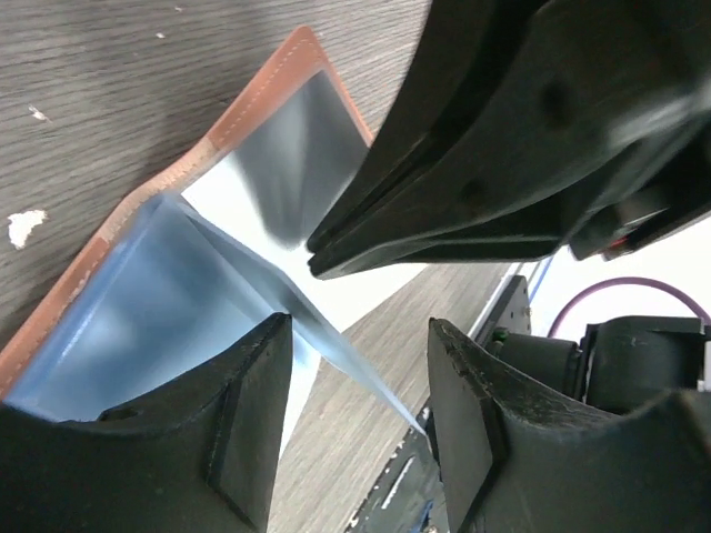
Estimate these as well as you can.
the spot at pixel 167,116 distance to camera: 0.15 m.
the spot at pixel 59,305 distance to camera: 0.12 m.
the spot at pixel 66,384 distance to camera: 0.12 m.
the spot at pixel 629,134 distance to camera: 0.06 m.
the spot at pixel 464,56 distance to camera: 0.09 m.
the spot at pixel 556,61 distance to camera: 0.07 m.
